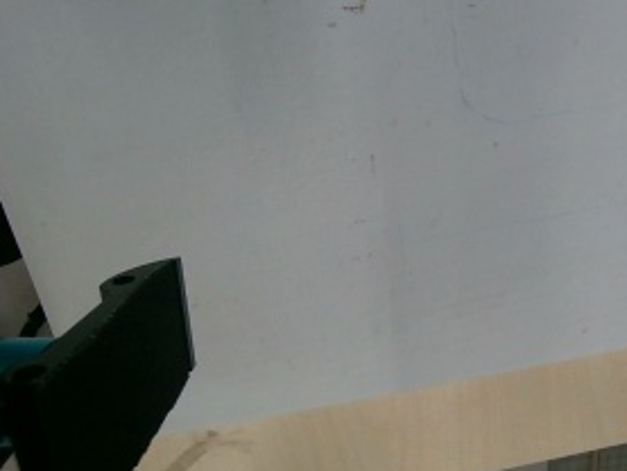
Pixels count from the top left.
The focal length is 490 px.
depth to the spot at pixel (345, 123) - 32.4cm
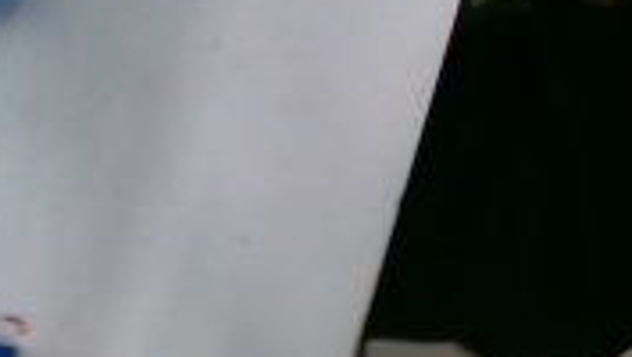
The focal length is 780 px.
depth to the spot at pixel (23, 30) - 28.6cm
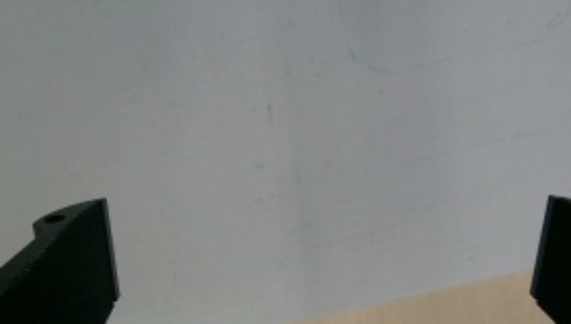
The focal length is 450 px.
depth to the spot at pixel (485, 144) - 37.2cm
